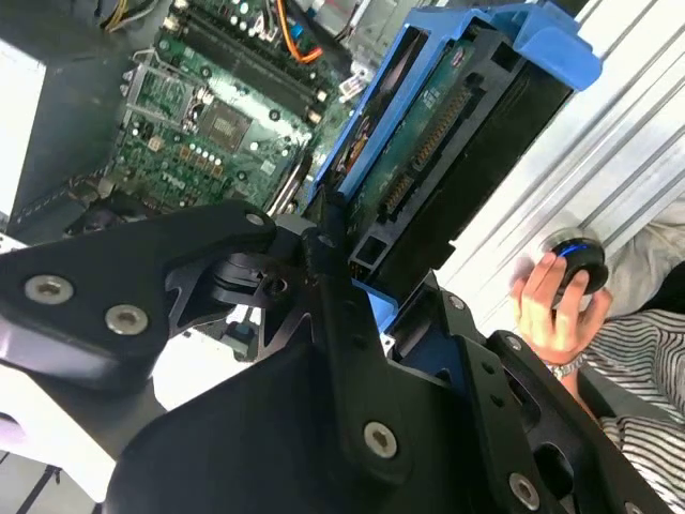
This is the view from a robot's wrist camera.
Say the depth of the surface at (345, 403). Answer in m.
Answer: 0.066m
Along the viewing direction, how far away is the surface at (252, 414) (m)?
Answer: 0.066m
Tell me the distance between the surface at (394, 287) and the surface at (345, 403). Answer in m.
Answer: 0.066m
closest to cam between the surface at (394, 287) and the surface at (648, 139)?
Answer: the surface at (394, 287)
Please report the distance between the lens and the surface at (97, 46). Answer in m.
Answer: 0.341m
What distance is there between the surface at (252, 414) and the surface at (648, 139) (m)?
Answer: 0.510m
